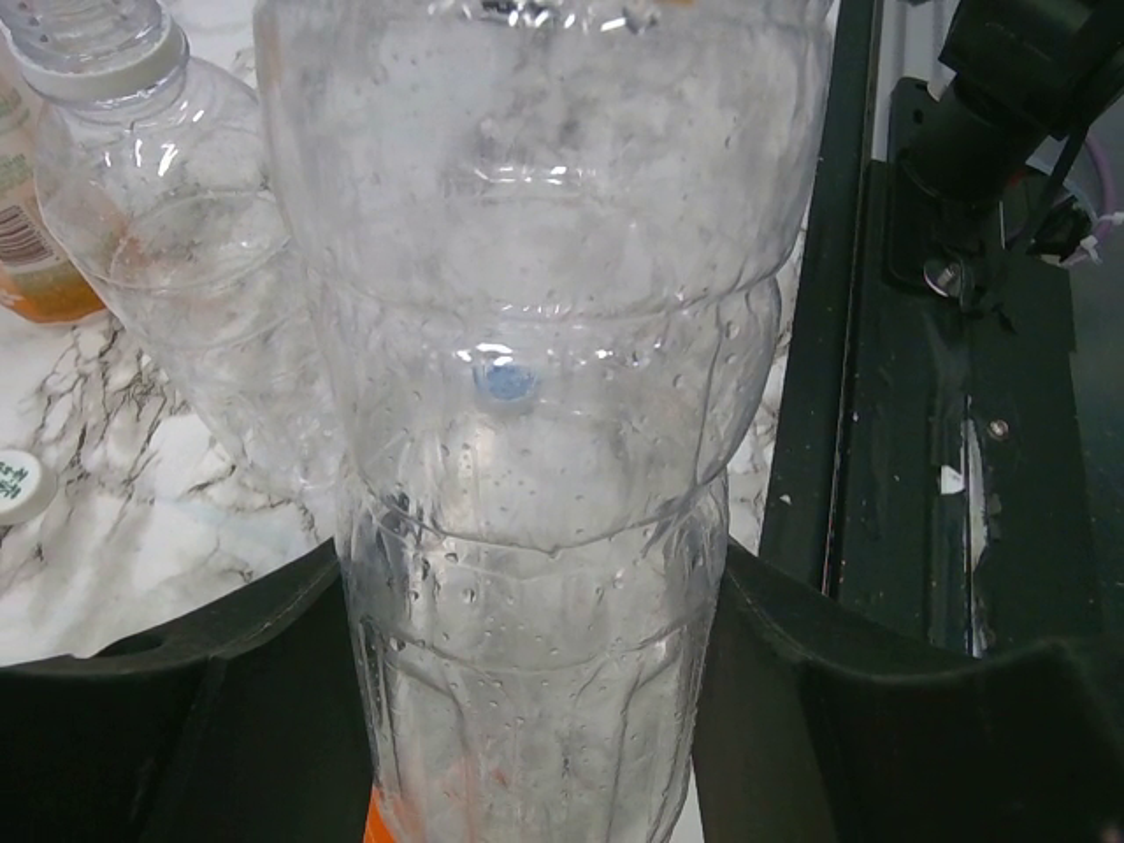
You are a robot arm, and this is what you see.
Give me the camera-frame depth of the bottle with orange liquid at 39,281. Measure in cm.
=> ~29.4 centimeters
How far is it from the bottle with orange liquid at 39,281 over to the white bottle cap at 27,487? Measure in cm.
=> ~8.9 centimeters
